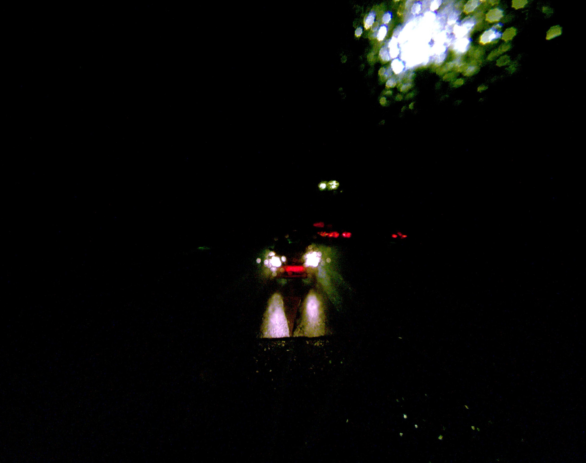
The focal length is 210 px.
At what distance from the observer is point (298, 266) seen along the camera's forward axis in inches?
245

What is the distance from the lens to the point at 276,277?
629 centimetres

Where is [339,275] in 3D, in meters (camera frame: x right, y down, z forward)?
(1.74, 1.58, 7.86)

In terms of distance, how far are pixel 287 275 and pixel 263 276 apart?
6.68 feet

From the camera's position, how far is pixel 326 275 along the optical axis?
7.76 m

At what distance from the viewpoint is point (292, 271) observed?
618 centimetres

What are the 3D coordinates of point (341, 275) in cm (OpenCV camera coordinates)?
(177, 155, 773)

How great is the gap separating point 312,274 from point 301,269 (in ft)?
1.55

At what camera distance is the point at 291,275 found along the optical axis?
6286mm

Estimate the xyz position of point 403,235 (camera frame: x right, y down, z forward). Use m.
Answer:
(14.15, 0.18, 26.58)

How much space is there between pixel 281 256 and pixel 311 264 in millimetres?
1028

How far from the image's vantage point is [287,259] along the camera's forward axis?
634 cm

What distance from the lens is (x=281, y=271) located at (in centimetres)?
619

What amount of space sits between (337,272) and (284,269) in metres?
2.92

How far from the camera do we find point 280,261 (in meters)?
6.44

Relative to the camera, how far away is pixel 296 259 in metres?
6.22
